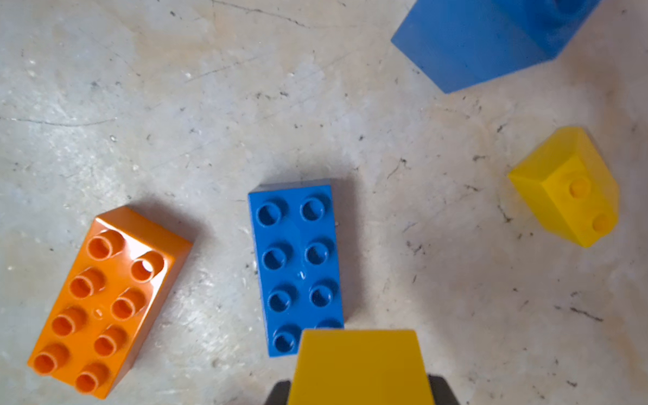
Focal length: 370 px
viewer distance to the point at <383, 333> (inches) = 4.0
viewer distance to the long orange brick at <107, 299> (inches) = 5.9
the small yellow brick at <355, 367> distance from viewpoint (inches) = 3.5
the long blue brick at <297, 265> distance from lens (inches) = 5.7
the point at <81, 204> depth from viewpoint (inches) = 6.4
shallower of the point at <97, 170> and the point at <410, 365> = point at <410, 365>
